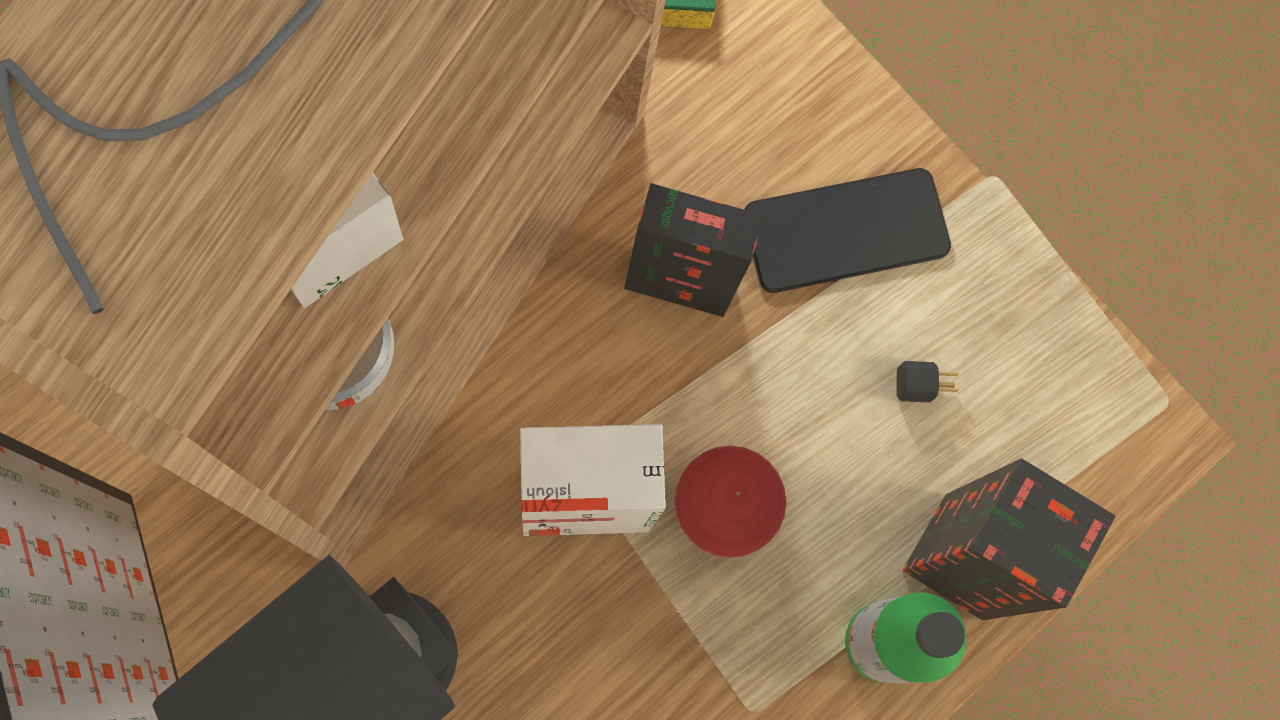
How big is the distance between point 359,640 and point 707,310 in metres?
0.74

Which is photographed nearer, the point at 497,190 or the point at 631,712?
the point at 497,190

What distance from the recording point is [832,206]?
126.6 cm

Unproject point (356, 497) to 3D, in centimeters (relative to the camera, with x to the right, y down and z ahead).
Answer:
(-21.6, 10.5, 118.8)

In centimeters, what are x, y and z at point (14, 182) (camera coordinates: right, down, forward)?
(-25.4, -7.2, 63.2)

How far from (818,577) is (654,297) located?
256 millimetres

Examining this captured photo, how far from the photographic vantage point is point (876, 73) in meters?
1.30

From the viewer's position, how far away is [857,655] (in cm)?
116.4

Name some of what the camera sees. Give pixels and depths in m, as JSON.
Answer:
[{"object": "bottle", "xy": [906, 639], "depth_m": 1.058}]

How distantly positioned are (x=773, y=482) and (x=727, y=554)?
6.4 centimetres

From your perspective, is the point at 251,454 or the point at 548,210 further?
the point at 548,210

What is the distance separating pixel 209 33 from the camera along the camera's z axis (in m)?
0.65

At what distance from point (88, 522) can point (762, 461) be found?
0.48 meters

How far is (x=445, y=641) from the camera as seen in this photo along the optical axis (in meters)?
1.06

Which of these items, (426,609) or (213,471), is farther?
(426,609)

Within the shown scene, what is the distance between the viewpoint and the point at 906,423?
124.1cm

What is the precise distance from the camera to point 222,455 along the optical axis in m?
0.81

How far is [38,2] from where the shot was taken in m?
0.65
